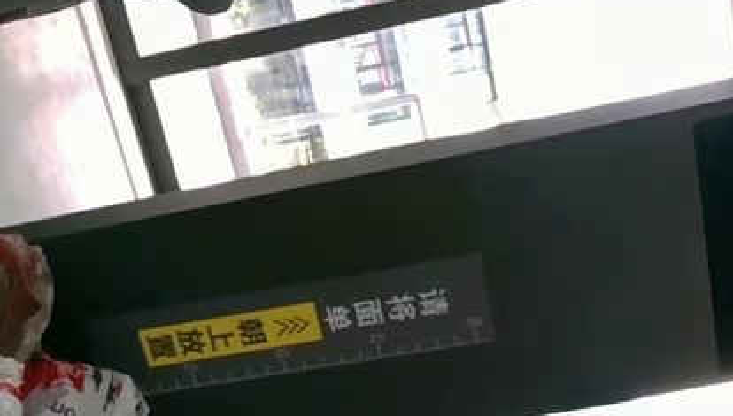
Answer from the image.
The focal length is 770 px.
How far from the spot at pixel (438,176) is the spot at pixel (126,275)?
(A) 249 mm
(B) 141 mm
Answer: (B)
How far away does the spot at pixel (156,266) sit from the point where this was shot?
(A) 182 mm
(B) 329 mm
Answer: (B)
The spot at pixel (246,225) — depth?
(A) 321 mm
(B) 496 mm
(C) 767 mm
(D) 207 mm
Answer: (A)
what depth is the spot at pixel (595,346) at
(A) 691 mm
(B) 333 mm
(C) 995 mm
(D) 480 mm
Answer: (B)
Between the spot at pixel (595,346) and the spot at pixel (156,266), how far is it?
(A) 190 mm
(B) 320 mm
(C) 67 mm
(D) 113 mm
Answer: (A)
